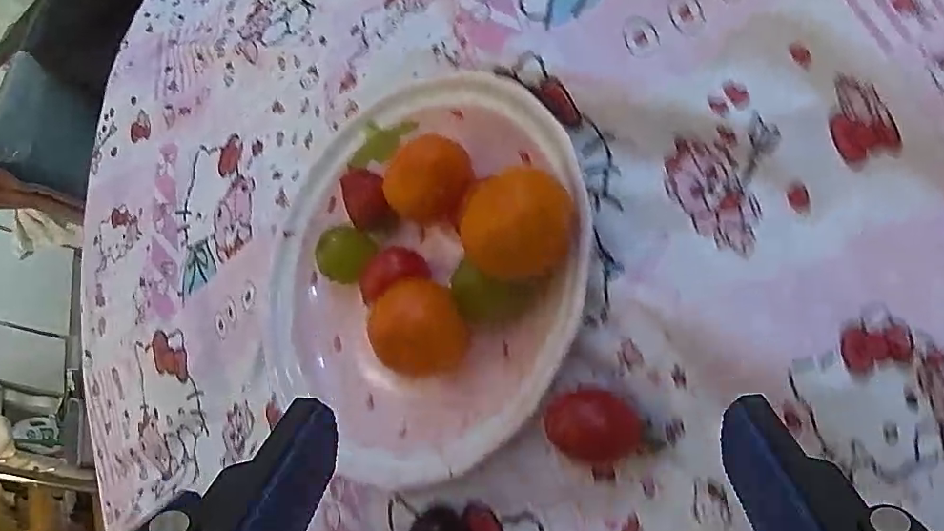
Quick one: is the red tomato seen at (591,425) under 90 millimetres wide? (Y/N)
Y
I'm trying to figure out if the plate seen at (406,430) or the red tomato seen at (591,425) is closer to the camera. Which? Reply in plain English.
Between the plate seen at (406,430) and the red tomato seen at (591,425), the one that comes first in depth is the red tomato.
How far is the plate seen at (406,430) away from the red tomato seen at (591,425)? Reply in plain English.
Between the plate seen at (406,430) and the red tomato seen at (591,425), the distance is 106 millimetres.
